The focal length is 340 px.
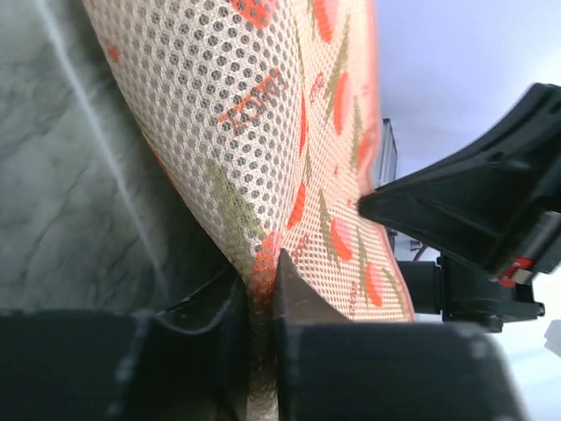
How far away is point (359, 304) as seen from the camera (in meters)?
0.200

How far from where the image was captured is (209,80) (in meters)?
0.091

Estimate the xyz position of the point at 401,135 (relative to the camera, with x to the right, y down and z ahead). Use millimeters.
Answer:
(213, -135, 597)

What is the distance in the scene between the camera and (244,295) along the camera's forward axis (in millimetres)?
99

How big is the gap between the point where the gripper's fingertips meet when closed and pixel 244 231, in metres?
0.047

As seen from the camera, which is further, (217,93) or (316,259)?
(316,259)

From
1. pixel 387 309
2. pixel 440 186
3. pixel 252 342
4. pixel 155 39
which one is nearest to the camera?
pixel 155 39

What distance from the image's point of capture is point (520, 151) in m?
0.171

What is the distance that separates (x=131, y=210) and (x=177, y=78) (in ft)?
0.147

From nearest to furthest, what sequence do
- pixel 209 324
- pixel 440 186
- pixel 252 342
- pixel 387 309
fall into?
1. pixel 209 324
2. pixel 252 342
3. pixel 440 186
4. pixel 387 309

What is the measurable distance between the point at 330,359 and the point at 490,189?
0.196 metres

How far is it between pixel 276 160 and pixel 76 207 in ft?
0.190

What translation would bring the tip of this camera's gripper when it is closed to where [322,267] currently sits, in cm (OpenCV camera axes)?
(2.8, 1.0, 2.5)

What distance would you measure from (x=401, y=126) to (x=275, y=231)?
1.777 ft

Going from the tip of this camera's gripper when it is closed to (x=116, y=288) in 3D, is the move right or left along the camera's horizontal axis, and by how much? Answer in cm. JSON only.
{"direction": "left", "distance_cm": 4.4}

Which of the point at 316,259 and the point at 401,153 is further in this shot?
the point at 401,153

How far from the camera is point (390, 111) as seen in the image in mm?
567

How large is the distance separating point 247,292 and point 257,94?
2.26 inches

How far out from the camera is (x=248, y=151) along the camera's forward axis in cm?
10.0

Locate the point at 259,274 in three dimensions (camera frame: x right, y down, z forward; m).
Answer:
(-0.006, 0.019, 0.106)

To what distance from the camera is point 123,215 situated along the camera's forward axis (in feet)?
0.350

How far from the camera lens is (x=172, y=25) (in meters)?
0.086

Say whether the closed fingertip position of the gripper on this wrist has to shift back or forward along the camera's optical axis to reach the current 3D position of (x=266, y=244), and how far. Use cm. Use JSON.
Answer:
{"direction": "back", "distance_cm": 4.3}

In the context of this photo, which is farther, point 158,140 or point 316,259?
point 316,259

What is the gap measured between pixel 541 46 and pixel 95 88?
1.794 feet

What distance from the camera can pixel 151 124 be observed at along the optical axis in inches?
3.86

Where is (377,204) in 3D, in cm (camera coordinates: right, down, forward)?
(6.0, -0.5, 21.1)
